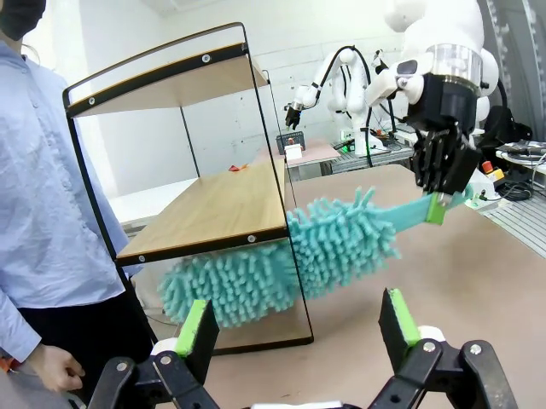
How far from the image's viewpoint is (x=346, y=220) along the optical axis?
32.7 cm

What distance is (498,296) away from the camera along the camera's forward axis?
329mm

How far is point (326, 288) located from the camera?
13.68 inches

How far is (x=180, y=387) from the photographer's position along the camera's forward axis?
0.265 ft

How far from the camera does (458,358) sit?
85 mm

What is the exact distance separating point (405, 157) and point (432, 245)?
1565mm

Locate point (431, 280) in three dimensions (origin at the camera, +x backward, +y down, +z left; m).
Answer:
(-0.411, 0.106, -0.234)

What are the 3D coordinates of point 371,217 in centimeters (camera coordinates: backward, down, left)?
(-33.0, 0.9, -10.8)

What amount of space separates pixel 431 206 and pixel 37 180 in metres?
0.609

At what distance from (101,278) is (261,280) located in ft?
1.287

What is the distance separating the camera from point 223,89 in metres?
0.434

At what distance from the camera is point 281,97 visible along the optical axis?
335.2 cm

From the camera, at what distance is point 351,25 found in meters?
3.065

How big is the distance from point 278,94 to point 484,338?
133.65 inches

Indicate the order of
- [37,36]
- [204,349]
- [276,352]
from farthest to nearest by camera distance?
[37,36], [276,352], [204,349]

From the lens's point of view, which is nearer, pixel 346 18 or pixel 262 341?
pixel 262 341

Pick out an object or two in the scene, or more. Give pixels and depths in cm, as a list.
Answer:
- shelf [214,209]: 41.9 cm

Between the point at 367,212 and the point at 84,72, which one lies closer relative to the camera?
the point at 367,212
